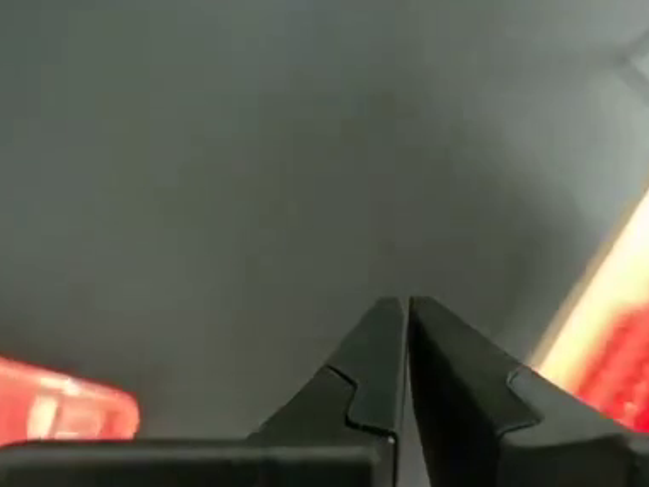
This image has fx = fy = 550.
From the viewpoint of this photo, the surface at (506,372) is 7.2 cm away.
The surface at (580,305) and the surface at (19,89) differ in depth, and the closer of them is the surface at (580,305).
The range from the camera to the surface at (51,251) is 31.0 cm.
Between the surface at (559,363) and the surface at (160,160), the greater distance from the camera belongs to the surface at (160,160).
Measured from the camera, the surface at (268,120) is 35.2 cm away.
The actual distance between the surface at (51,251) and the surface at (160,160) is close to 7.7 cm.
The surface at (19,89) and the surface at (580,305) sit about 31.3 cm from each other.
